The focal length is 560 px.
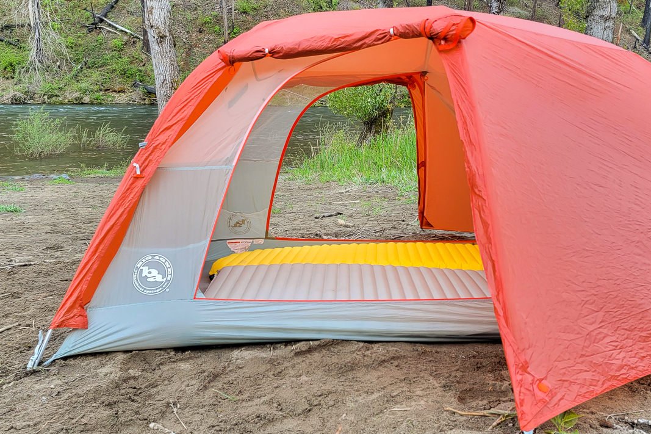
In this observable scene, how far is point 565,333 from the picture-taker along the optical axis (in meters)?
2.17

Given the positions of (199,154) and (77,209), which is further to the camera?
(77,209)

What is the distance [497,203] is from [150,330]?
181 cm

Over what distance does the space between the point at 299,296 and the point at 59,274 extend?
1.97 metres

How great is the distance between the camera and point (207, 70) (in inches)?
119

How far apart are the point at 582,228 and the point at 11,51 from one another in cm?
2319

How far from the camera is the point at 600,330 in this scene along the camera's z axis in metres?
2.22

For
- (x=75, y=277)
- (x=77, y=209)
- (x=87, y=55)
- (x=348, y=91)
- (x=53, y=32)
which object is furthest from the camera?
(x=87, y=55)

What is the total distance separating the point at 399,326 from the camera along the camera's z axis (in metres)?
2.84

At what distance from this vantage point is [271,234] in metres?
5.05

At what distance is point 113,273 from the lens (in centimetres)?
294

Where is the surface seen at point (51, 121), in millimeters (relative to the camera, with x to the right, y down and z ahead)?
(-5923, -2068, 12454)

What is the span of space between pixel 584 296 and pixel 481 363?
62 centimetres

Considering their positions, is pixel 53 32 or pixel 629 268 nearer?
pixel 629 268

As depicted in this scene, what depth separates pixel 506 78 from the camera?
2.51 metres

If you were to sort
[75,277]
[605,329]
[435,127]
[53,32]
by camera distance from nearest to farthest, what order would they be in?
[605,329] → [75,277] → [435,127] → [53,32]

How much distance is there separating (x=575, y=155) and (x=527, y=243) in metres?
0.51

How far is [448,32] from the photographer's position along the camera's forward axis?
100.0 inches

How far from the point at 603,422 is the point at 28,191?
7012 millimetres

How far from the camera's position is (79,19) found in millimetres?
23226

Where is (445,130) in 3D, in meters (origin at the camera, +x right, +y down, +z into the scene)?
(1.01, -0.73, 4.72)

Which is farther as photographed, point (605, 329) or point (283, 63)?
point (283, 63)

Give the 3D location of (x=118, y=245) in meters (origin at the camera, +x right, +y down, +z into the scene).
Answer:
(-1.06, 0.14, 2.95)
